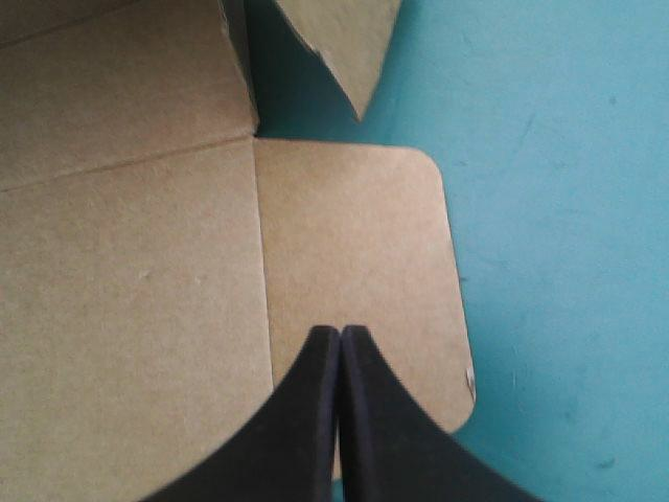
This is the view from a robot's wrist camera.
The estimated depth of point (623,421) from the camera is 0.214 meters.
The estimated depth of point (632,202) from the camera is 0.228 meters.
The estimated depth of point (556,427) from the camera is 0.220 meters.
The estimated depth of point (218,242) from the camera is 0.274 meters.
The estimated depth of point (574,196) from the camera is 0.235 meters.
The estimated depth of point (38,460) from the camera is 0.276 meters.
